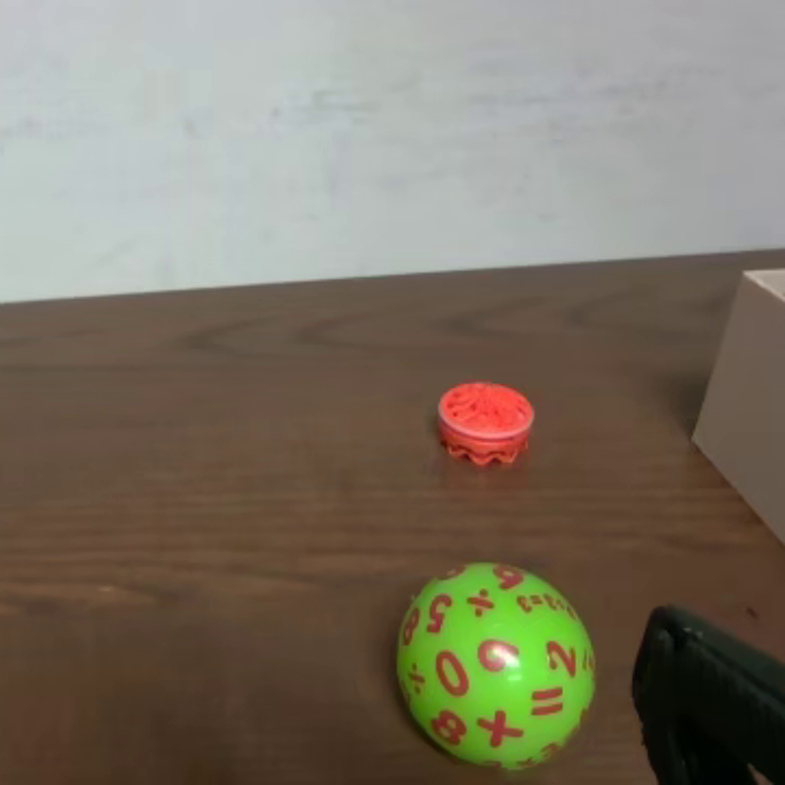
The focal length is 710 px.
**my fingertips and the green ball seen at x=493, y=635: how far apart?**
5.6 inches

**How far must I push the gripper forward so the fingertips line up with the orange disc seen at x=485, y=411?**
10.9 inches

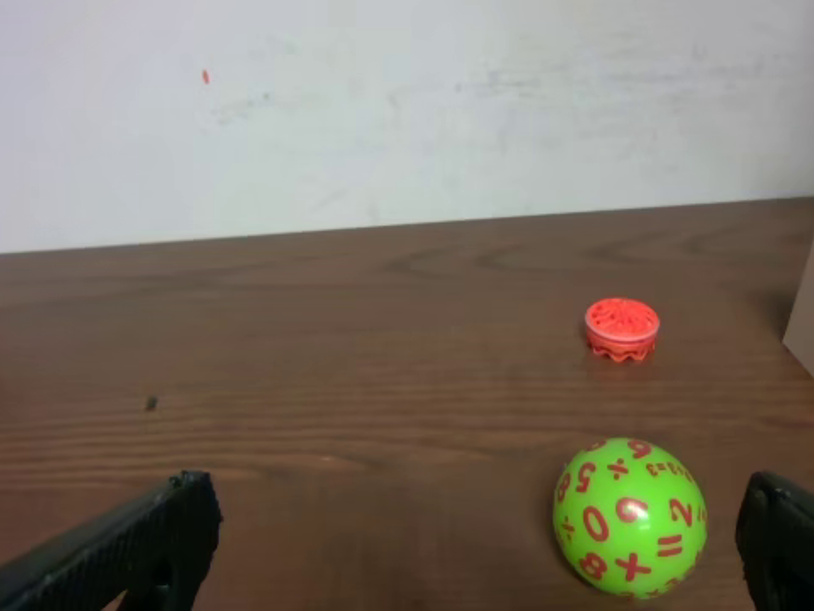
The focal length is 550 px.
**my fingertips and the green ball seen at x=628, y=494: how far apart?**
5.6 inches

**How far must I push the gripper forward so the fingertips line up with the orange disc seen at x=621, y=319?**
10.9 inches

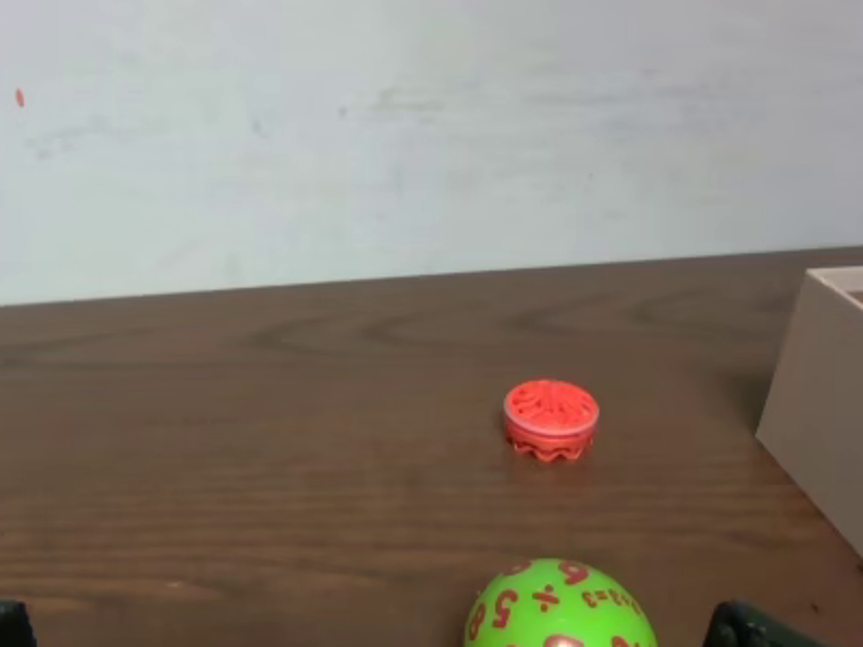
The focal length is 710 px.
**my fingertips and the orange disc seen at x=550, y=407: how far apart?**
12.4 inches

